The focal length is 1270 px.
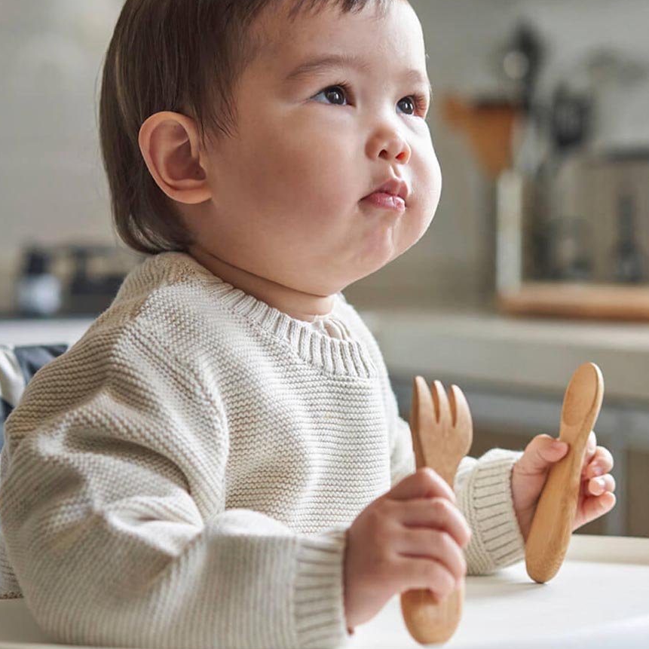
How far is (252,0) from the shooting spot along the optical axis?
76cm

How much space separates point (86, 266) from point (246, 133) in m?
1.45

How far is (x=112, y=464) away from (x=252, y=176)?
0.21 metres

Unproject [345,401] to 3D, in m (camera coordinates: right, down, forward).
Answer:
(0.01, 0.05, 0.77)

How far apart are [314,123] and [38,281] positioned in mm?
1322

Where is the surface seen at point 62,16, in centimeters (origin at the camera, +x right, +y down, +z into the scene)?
(-46, -55, 226)

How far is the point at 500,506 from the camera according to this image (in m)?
0.81

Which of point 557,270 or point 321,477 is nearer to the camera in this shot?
point 321,477

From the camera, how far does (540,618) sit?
0.66m

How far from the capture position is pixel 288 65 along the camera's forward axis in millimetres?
746

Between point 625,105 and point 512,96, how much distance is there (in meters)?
0.24

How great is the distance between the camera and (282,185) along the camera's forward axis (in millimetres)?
739

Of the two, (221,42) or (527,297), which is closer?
(221,42)

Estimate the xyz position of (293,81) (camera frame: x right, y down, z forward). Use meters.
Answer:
(-0.02, -0.14, 0.74)

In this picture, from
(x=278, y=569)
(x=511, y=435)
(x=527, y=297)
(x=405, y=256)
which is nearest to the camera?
(x=278, y=569)

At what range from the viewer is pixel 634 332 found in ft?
6.00

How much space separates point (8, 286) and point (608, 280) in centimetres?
108

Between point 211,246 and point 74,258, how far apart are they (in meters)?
1.39

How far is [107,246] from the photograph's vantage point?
7.52 feet

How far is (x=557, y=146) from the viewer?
2720 millimetres

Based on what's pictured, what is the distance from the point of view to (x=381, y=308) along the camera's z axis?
7.66ft

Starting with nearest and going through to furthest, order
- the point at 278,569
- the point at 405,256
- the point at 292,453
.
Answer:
the point at 278,569 → the point at 292,453 → the point at 405,256

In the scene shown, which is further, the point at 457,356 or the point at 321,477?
the point at 457,356
